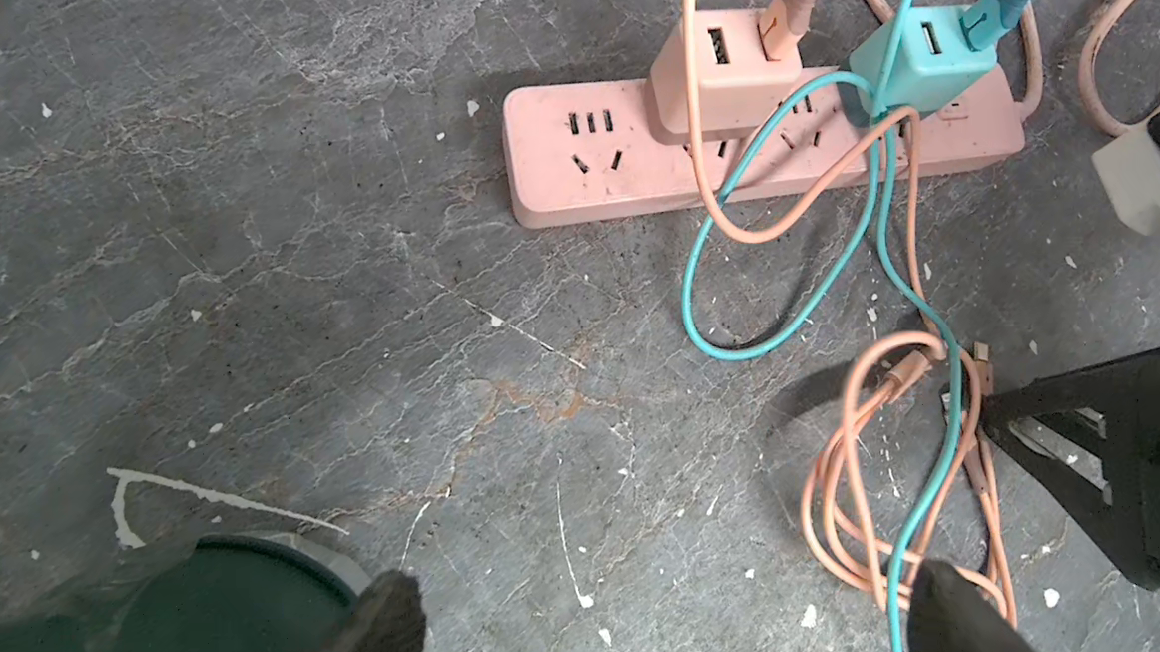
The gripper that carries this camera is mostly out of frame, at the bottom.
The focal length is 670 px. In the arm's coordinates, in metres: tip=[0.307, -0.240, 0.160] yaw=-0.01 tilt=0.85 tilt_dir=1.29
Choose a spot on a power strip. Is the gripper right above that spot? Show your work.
Power strip: pixel (590, 170)
Going straight down, the gripper lands at: (537, 537)
Error right in the picture ≈ 0.008 m
Error up in the picture ≈ 0.115 m
Picture right, in the arm's axes = (cos(yaw), sin(yaw)) = (cos(-0.01), sin(-0.01)) = (1.000, -0.010)
Picture up, in the arm's axes = (-sin(yaw), cos(yaw)) = (0.010, 1.000)
Move = error right · picture right + error up · picture up = 0.008 · (1.000, -0.010) + 0.115 · (0.010, 1.000) = (0.009, 0.115) m
Target = tip + move = (0.307, -0.240) + (0.009, 0.115) = (0.316, -0.125) m
Distance to move = √(0.009² + 0.115²) = 0.115 m
Lined up (within 0.02 m)? 0.115 ≥ 0.02, so no
